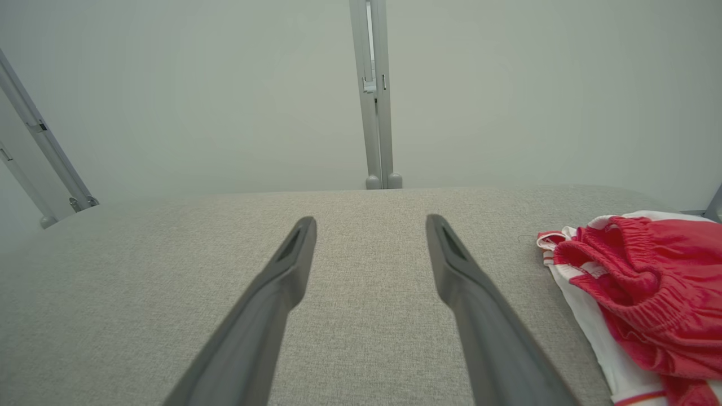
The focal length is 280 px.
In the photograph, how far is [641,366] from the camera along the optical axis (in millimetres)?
155

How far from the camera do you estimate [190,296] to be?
28.1 cm

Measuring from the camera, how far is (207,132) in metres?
0.732

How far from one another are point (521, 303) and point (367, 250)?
0.509 ft

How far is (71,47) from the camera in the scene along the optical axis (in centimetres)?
64.7

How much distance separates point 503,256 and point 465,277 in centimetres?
24.3

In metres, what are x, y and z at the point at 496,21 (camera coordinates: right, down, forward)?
(0.261, -0.346, 0.521)

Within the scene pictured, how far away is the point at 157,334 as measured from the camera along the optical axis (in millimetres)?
247

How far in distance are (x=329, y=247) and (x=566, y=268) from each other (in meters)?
0.228

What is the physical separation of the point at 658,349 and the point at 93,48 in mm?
1069

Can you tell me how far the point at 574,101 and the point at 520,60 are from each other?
0.142 m

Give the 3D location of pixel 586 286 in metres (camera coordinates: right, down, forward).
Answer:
(0.164, 0.061, 0.196)

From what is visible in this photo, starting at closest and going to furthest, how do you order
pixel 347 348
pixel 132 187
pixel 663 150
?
pixel 347 348
pixel 663 150
pixel 132 187

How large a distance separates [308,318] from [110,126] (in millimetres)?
882

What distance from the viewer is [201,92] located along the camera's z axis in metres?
0.679

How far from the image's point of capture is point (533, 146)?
2.013 feet

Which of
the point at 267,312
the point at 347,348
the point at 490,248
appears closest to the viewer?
the point at 267,312

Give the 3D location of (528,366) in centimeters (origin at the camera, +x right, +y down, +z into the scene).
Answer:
(3.5, 3.4, 5.6)

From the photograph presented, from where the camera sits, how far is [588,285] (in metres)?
0.196

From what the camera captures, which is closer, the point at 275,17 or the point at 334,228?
the point at 334,228

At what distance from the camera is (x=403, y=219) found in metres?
0.361

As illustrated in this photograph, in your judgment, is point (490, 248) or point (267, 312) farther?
point (490, 248)
